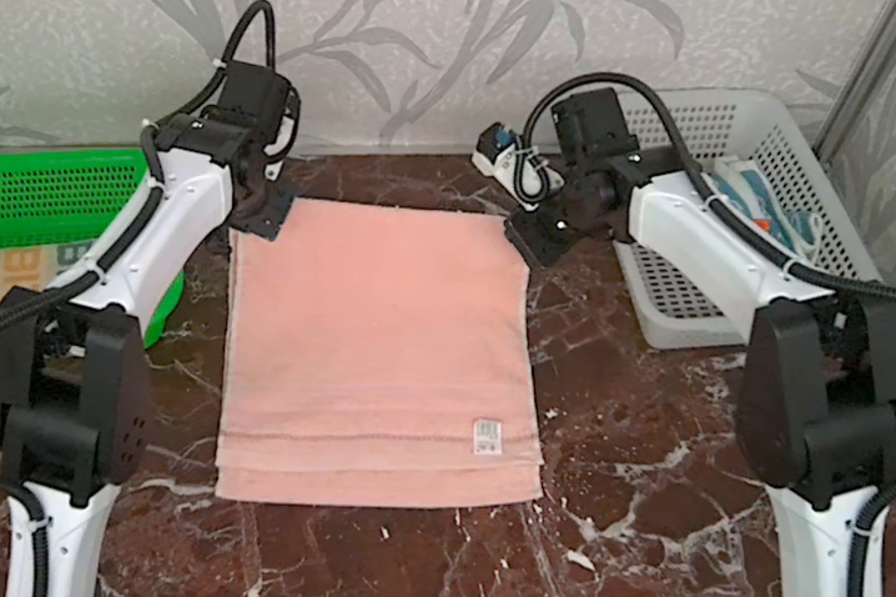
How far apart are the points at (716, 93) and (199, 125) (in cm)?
76.3
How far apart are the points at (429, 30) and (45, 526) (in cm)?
75.8
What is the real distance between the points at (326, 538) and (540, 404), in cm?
27.2
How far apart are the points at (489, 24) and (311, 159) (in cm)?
29.4
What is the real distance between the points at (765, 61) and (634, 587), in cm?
69.3
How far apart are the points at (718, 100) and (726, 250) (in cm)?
58.7
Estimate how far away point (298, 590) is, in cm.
86.8
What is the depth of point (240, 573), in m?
0.882
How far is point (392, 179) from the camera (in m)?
1.219
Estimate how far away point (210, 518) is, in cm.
91.7
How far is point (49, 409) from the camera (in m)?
0.605
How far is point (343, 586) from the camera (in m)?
0.876
